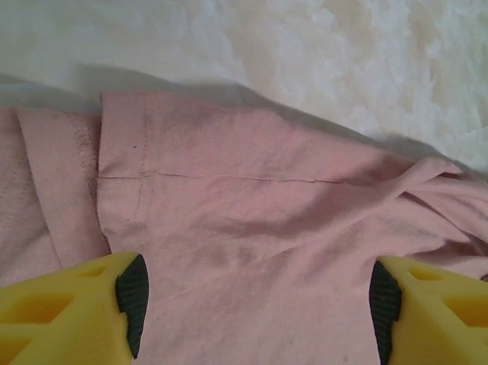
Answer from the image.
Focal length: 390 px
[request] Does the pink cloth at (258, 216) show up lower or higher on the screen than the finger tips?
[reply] Higher.
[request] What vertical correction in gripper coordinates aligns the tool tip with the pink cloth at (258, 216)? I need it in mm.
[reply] Down by 61 mm.
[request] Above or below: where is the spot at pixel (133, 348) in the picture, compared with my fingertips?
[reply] Below.
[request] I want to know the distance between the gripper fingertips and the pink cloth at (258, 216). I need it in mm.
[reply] 117 mm.
